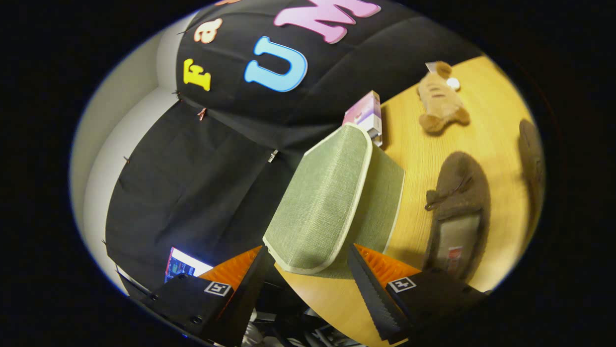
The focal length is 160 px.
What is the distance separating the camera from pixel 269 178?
1125mm

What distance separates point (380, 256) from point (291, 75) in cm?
80.6

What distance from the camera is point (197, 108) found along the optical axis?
40.97 inches

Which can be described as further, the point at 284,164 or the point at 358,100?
the point at 284,164

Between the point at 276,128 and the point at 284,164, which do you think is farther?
the point at 284,164

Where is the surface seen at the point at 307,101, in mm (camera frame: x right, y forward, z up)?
(-4, 764, 424)

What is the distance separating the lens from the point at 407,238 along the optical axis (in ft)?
0.744

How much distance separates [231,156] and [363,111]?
3.156ft

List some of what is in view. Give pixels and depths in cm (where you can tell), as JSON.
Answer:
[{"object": "green fabric storage box lid", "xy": [319, 200], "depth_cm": 20.6}, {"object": "brown slipper", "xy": [458, 205]}, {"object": "plush toy", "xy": [441, 103]}, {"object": "wooden table", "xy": [414, 155], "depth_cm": 31.6}, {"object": "small carton", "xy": [366, 116], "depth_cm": 40.8}]

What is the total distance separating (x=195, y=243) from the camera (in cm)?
80.2

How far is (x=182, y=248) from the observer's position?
0.748m

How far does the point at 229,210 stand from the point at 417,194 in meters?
1.037

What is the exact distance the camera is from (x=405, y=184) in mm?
304

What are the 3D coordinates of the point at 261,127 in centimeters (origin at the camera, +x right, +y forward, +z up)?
(-32.9, 109.0, 37.8)

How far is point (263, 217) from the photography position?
1.018 m

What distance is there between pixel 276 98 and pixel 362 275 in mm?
924

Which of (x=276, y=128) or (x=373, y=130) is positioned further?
(x=276, y=128)

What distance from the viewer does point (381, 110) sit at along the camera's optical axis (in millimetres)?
552
